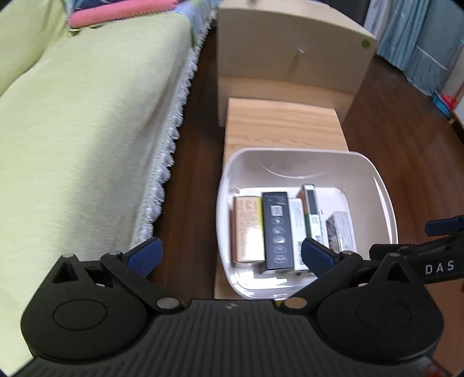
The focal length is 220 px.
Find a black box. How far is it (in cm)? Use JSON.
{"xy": [276, 228], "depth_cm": 32.0}
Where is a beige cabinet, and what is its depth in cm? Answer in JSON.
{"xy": [290, 55], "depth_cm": 43.7}
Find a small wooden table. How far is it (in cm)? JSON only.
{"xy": [278, 124], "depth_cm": 52.5}
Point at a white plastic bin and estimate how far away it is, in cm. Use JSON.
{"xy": [382, 197], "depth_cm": 31.8}
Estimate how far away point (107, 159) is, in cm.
27.0
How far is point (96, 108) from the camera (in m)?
0.27
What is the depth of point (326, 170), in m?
0.39
